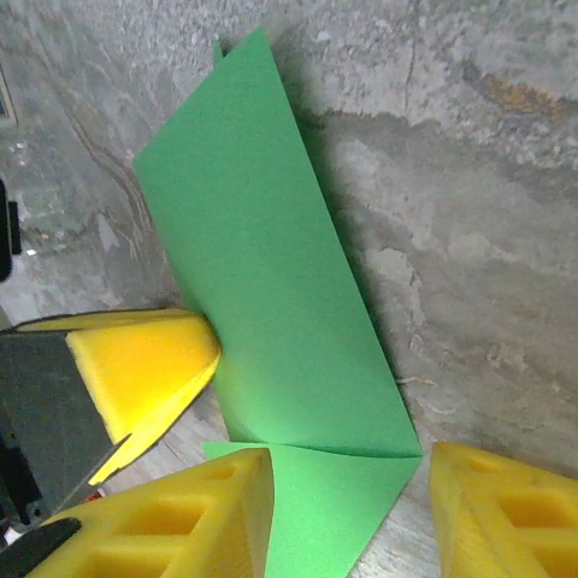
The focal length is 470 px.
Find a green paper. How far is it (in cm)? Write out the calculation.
Location: (304, 379)
Edge pixels: (193, 93), (328, 449)
Span in the image = √((328 − 193)² + (449 − 93)²) = 381 px
Actual span ≈ 10.0 cm
Distance from the camera = focal length × actual span ÷ span in the image = 470 × 10.0 ÷ 381 = 12.3 cm
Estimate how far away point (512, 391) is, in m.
0.086
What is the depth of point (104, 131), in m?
0.180
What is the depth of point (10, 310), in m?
0.492
